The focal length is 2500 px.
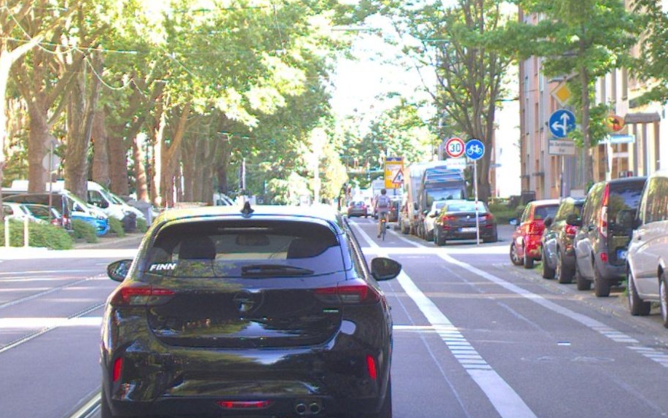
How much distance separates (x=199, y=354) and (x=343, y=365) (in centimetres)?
80

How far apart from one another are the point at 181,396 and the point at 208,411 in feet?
0.55

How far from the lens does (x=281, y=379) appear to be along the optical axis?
13600 millimetres

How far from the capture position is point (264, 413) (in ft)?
44.5

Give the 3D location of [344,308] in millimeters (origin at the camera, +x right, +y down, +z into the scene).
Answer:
(57, 540, 13690)

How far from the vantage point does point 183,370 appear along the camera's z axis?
44.5ft

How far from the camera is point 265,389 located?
1365cm

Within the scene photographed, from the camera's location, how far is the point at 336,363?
1380 cm

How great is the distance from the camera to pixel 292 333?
13707 millimetres

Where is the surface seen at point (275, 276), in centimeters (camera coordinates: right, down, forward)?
(-32, 37, 1377)

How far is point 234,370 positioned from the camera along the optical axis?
1361 centimetres

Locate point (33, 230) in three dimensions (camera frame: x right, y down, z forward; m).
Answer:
(-9.05, 0.63, 75.44)

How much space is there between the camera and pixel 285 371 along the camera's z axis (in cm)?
1358

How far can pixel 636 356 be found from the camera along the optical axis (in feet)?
81.0
